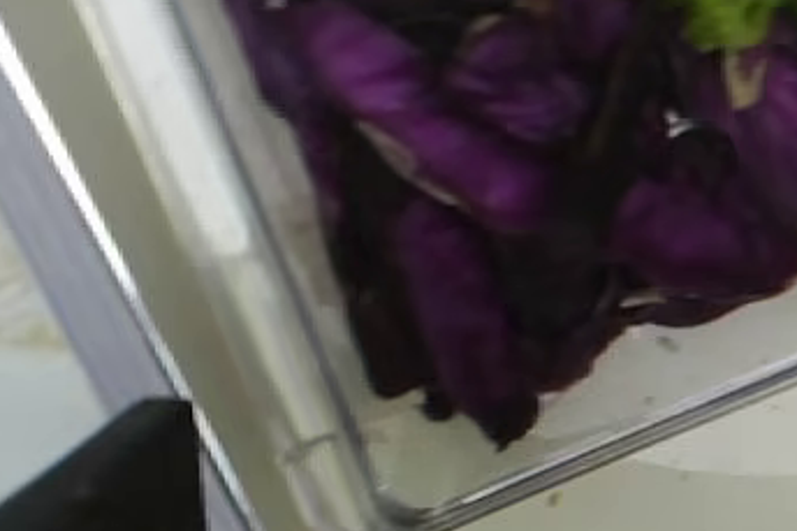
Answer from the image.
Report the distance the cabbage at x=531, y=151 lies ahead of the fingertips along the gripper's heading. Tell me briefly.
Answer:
8.0 cm ahead.
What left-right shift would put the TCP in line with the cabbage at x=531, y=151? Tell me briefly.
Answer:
Estimate: 0.3 cm right.
